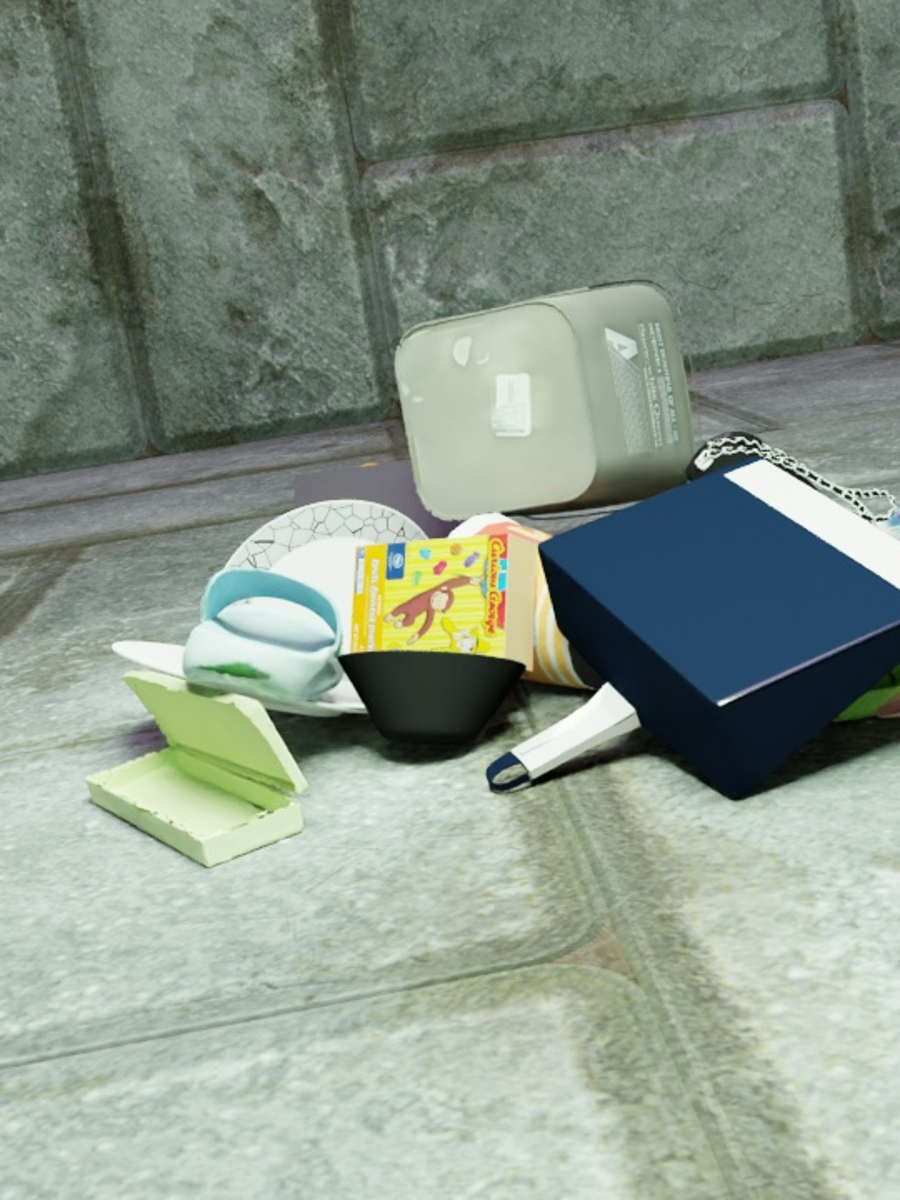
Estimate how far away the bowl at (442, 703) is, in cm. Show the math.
Opposite edges: (338, 660), (524, 668)
Physical span ≈ 12.1 cm
Apparent span = √((524 − 338)² + (668 − 660)²) = 186 px
Focal length ≈ 1530 px
Depth = focal length × physical span ÷ apparent span = 1530 × 12.1 ÷ 186 = 99.5 cm
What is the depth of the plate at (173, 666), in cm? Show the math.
Opposite edges: (114, 653), (361, 701)
Physical span ≈ 17.8 cm
Apparent span = √((361 − 114)² + (701 − 653)²) = 252 px
Depth = focal length × physical span ÷ apparent span = 1530 × 17.8 ÷ 252 = 108.1 cm
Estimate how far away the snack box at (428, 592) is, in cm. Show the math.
Opposite edges: (351, 598), (536, 598)
Physical span ≈ 12.9 cm
Apparent span = 536 − 351 = 185 px
Depth = focal length × physical span ÷ apparent span = 1530 × 12.9 ÷ 185 = 106.7 cm
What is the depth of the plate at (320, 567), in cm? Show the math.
Opposite edges: (423, 529), (336, 635)
Physical span ≈ 11.1 cm
Apparent span = √((423 − 336)² + (635 − 529)²) = 137 px
Depth = focal length × physical span ÷ apparent span = 1530 × 11.1 ÷ 137 = 124.0 cm
